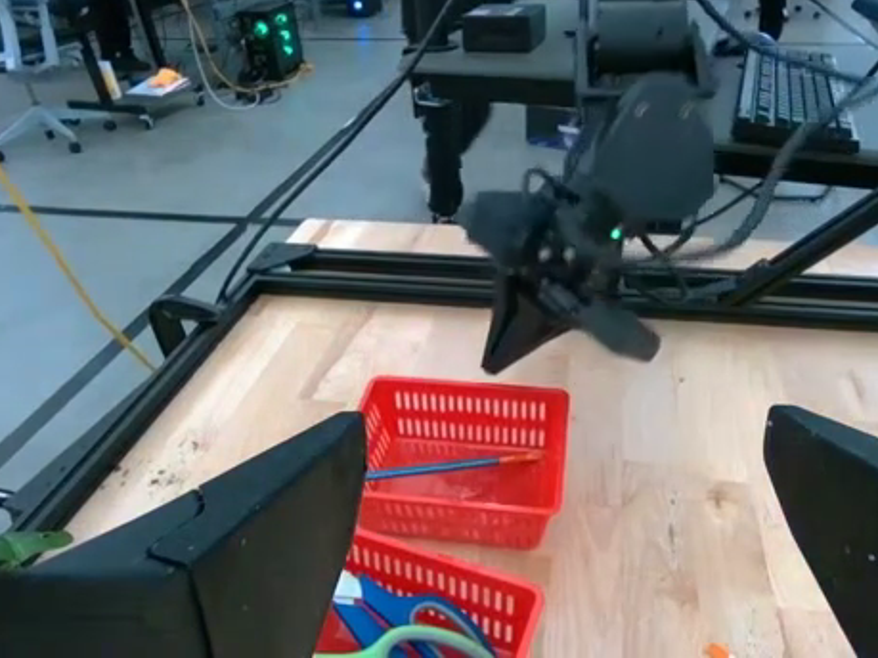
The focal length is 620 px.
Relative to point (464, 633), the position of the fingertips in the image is higher.
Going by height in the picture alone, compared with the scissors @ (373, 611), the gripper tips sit higher.
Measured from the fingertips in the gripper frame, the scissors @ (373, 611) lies 0.085 m left, 0.219 m down and 0.175 m forward.
